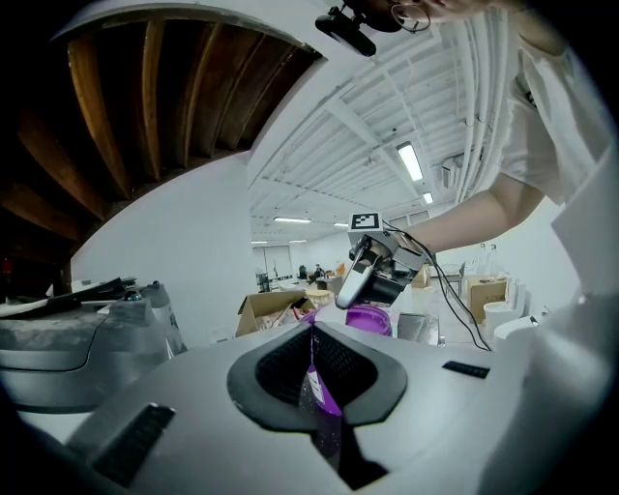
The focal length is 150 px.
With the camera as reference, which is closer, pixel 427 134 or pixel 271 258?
pixel 427 134

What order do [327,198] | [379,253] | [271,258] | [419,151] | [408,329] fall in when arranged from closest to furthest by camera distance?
[379,253], [408,329], [419,151], [327,198], [271,258]

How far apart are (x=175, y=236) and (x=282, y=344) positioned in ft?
4.74

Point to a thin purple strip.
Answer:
(319, 388)

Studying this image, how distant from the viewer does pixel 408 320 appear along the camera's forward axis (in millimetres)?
462

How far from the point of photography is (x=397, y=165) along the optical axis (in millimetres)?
2105

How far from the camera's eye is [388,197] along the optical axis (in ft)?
11.94

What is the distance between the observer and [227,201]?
4.472 ft

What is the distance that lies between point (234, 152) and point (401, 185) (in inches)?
133.98

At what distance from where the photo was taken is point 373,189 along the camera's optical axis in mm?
3161

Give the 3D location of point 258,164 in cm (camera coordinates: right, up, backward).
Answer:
(-64.0, 103.6, -162.6)

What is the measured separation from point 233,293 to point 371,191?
136.96 inches

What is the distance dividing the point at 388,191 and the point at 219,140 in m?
3.61

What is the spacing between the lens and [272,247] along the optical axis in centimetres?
451.0

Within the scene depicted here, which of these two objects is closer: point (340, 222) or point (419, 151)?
point (419, 151)

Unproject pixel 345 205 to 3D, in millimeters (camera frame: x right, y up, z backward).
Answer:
(978, 1159, -3854)

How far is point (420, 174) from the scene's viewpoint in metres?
1.95

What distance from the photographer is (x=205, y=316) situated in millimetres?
1079
